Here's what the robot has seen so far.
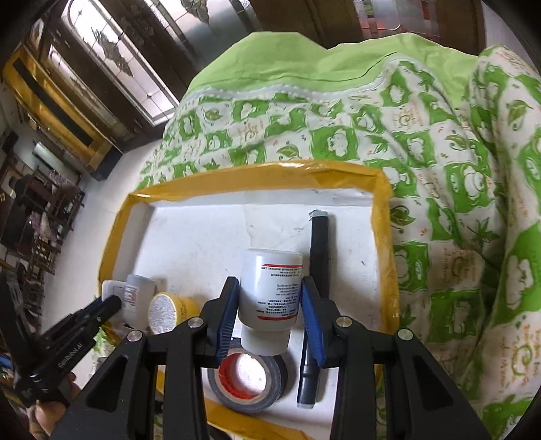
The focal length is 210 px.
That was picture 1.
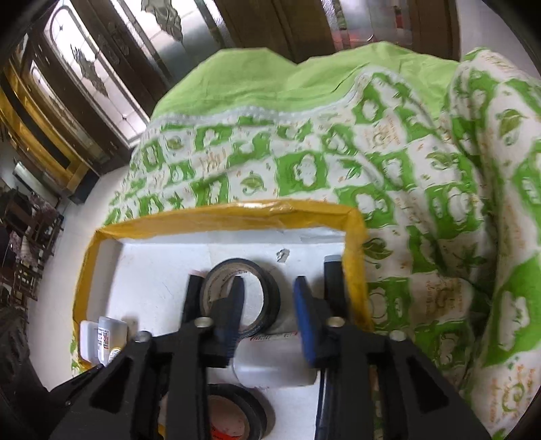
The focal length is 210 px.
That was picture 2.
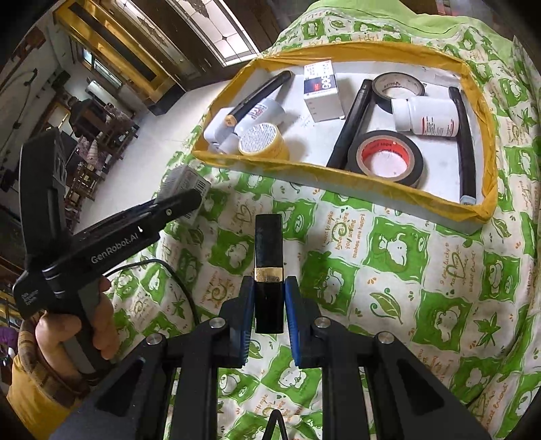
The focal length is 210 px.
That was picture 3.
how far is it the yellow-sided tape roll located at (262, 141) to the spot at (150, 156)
2012 millimetres
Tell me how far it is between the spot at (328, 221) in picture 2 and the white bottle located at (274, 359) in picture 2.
85 millimetres
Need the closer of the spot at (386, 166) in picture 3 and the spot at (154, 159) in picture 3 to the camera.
the spot at (386, 166) in picture 3
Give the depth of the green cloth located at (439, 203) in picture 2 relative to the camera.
104 millimetres
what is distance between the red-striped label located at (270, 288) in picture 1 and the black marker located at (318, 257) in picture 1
54 millimetres
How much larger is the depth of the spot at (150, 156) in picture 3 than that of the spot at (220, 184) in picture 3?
1479 millimetres
